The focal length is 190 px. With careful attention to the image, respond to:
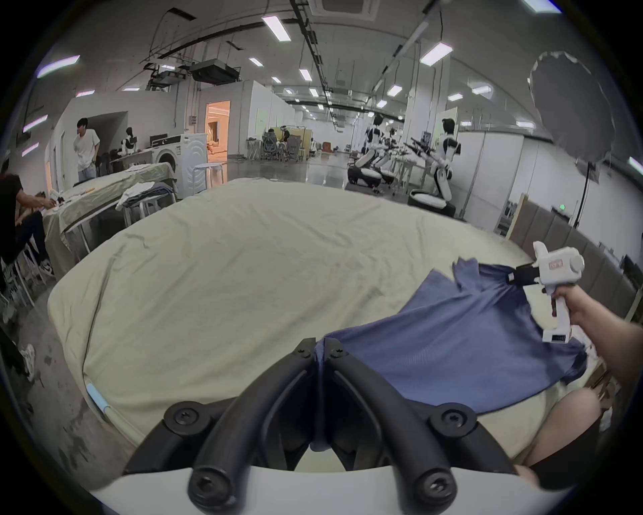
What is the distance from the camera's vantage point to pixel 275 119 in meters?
6.539

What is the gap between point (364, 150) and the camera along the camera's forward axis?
3628mm

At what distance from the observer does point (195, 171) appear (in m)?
1.701

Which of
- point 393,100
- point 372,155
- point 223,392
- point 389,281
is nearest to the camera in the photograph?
point 223,392

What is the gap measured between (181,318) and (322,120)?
8567 millimetres

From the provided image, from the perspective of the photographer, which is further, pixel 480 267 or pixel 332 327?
pixel 480 267

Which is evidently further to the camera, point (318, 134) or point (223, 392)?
point (318, 134)

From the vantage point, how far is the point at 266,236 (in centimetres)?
45.6

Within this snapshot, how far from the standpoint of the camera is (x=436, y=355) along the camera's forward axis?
194 millimetres

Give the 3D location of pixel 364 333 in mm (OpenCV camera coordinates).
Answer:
(51, 89, 211)

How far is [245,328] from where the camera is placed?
0.773 ft

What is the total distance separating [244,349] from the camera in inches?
8.21

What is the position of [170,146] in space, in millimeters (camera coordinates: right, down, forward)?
(-1834, -1358, 1563)

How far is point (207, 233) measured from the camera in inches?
17.21

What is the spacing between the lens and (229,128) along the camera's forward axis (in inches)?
219.25

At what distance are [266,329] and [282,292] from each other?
0.077m

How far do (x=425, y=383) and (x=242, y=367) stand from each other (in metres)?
0.213

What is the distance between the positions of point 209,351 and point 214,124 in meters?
8.831

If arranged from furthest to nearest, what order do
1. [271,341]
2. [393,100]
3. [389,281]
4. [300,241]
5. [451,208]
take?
[393,100]
[451,208]
[300,241]
[389,281]
[271,341]

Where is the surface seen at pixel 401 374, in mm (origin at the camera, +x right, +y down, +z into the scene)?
(89, 130, 176)

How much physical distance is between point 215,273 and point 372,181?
12.857 feet

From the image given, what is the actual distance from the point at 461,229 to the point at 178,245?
1.215 meters

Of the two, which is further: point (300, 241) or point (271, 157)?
point (271, 157)
